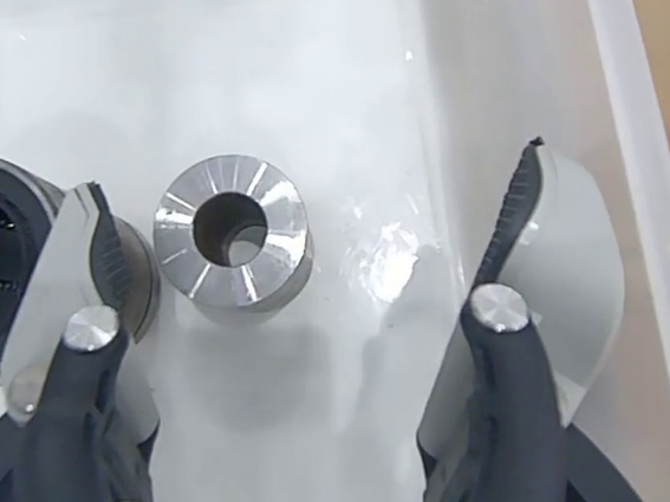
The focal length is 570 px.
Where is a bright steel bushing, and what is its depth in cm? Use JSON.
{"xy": [232, 221], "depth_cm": 14.8}
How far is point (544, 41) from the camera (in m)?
0.120
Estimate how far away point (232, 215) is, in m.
0.146
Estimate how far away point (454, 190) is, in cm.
18.7
